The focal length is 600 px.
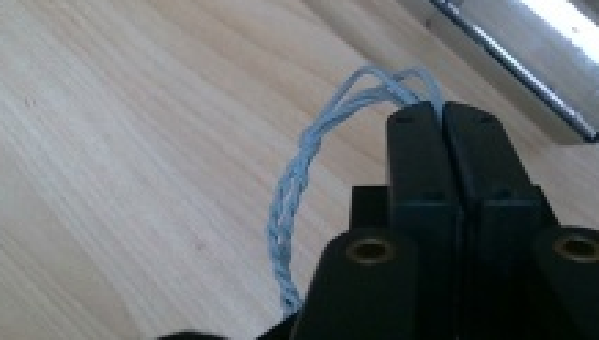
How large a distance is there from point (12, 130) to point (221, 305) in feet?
0.323

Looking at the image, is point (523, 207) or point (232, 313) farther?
point (232, 313)

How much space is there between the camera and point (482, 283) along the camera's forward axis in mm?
77

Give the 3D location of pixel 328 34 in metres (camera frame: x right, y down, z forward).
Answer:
(0.011, -0.050, 0.216)

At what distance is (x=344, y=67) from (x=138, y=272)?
10.3 cm

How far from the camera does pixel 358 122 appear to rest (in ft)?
0.702

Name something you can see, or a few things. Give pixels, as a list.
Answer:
- thin light blue twisted cord (303,179)

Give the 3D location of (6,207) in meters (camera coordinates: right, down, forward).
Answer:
(-0.102, 0.012, 0.231)

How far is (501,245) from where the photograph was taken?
0.245 ft

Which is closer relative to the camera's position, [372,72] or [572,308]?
[572,308]

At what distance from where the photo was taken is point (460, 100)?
0.210 meters

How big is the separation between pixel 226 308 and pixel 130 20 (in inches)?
4.32

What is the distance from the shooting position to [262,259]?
218 millimetres

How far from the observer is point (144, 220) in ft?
0.735

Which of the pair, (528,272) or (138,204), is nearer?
(528,272)

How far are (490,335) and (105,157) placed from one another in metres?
0.177

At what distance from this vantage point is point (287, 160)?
0.217m

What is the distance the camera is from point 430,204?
2.99 inches
